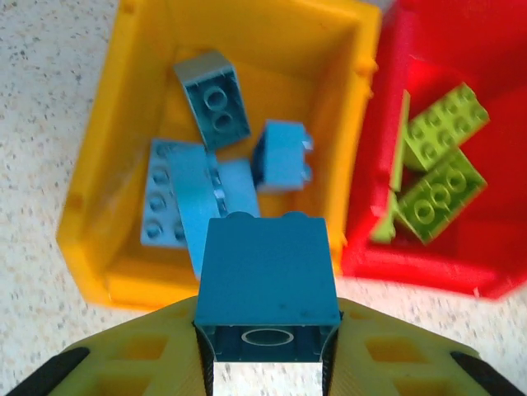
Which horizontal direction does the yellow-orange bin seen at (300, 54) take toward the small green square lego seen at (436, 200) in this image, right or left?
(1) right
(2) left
(1) right
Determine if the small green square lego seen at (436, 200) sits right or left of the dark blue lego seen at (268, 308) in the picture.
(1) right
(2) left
(1) right
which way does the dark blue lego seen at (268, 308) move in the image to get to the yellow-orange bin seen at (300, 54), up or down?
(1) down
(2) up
(2) up
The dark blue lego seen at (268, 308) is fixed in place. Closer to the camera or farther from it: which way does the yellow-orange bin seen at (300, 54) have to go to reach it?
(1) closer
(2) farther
(1) closer
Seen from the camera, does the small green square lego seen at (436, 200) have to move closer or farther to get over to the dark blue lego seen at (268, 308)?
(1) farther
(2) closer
(2) closer
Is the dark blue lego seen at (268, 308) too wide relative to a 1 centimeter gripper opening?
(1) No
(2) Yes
(2) Yes
